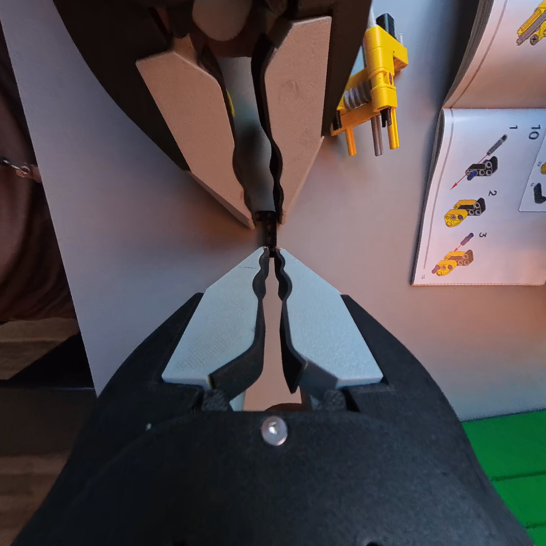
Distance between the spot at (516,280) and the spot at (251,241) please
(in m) Roughly 0.207 m in a straight line.
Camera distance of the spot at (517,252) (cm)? 17.2 cm, roughly.
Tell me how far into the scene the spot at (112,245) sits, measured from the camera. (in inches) Roughly 6.7 in.
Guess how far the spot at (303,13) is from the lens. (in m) It's about 0.074 m away.
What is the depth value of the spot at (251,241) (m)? Maybe 0.171 m.
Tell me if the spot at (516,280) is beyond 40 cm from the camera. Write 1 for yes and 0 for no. 0
